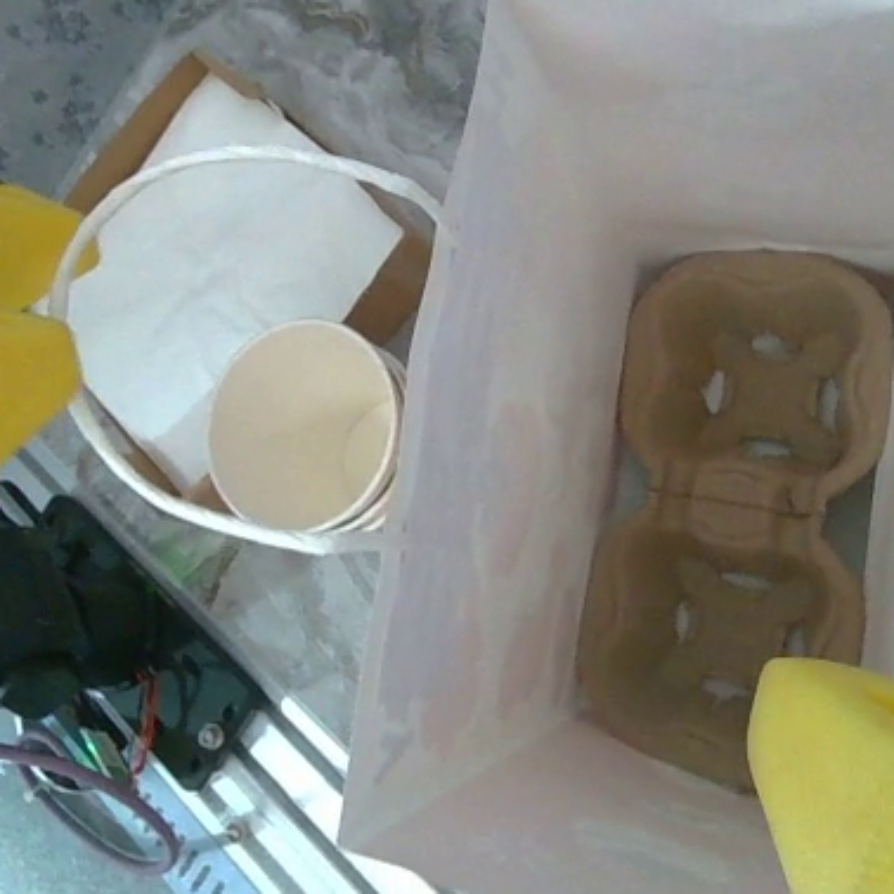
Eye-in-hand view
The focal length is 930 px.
**Would the claim 'the paper cup at <308, 419> sits to the left of the brown cup carrier at <734, 502> from the camera's view' be a mistake?**
no

**If the paper cup at <308, 419> is tapped gently on its right side as the camera sees it, so it shifts a bit, are the brown cup carrier at <734, 502> and the paper cup at <308, 419> further apart or closer together afterwards?**
further apart

